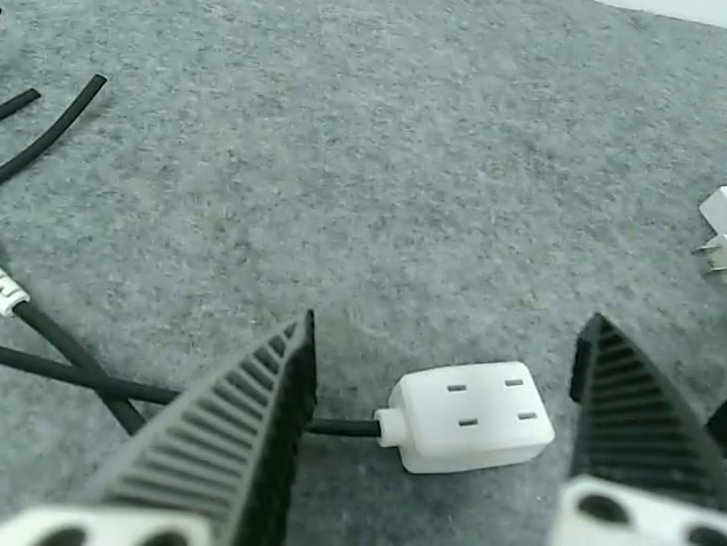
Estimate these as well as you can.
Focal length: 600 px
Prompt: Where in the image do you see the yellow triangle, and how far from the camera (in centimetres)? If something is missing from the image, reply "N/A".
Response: N/A

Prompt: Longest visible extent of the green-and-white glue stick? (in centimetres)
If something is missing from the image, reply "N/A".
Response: N/A

